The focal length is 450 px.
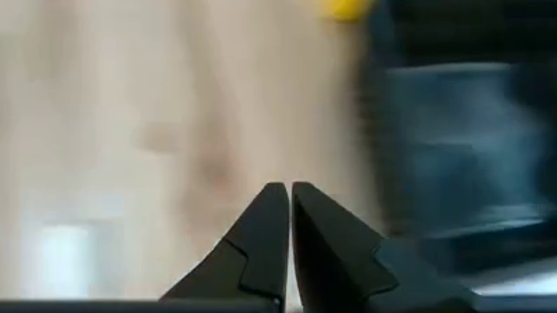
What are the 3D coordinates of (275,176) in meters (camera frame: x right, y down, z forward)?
(-0.003, 0.016, 0.369)

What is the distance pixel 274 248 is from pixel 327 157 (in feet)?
1.03

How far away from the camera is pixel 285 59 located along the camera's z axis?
15.59 inches

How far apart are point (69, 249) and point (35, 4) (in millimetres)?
196

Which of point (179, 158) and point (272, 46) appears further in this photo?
point (272, 46)

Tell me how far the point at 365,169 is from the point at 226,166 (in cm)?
11.7

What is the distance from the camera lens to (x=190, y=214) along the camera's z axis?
0.35 meters

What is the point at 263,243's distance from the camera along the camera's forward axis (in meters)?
0.07

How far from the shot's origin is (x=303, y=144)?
1.253ft

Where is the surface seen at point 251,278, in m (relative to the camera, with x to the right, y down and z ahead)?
(-0.004, 0.017, 0.065)

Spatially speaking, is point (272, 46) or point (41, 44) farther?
point (272, 46)

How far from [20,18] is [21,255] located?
18.2cm

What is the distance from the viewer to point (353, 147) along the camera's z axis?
393 millimetres

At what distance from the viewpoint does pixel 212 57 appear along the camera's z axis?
0.38m

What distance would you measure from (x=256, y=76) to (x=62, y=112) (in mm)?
157

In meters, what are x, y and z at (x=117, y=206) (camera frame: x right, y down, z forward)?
(-0.118, 0.036, 0.333)

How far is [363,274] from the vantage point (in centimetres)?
6.6

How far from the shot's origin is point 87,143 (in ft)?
1.11

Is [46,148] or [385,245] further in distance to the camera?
[46,148]

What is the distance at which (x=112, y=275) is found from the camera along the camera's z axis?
0.32m

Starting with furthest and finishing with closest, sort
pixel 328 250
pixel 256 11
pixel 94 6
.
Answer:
pixel 256 11
pixel 94 6
pixel 328 250

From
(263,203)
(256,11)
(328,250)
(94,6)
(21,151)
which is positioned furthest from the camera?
(256,11)

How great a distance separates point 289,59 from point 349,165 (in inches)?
4.13
